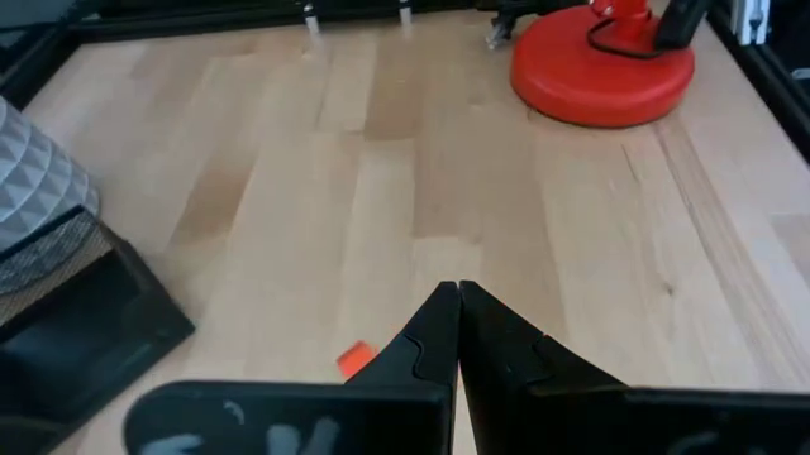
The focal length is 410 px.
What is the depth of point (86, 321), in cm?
27.6
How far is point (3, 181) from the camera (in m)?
0.263
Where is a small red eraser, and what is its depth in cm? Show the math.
Pixel: (361, 353)
Edges: (341, 371), (370, 346)
Size in pixels = √((370 − 341)² + (371 − 346)²) = 38 px
Physical size ≈ 2.2 cm
Depth = focal length × physical size / size in pixels = 410 × 2.2 / 38 = 23.7 cm
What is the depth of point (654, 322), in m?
0.239
